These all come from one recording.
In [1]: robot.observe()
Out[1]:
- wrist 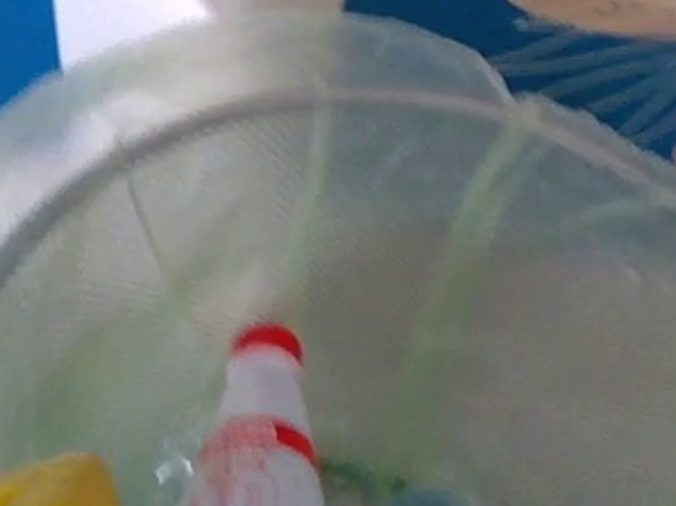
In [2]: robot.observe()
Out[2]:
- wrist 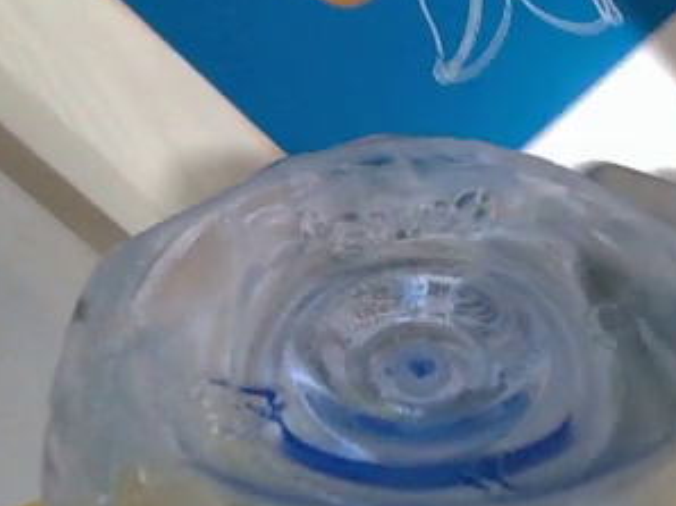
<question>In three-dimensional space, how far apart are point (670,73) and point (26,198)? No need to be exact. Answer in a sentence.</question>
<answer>My estimate is 46 cm.</answer>
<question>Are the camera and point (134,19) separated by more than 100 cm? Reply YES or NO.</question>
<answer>NO</answer>
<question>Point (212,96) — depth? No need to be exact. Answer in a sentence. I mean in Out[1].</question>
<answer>It's about 29 cm away.</answer>
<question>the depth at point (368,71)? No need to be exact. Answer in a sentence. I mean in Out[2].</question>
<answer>Its depth is about 63 cm.</answer>
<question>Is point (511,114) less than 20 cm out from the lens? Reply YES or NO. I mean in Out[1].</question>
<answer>NO</answer>
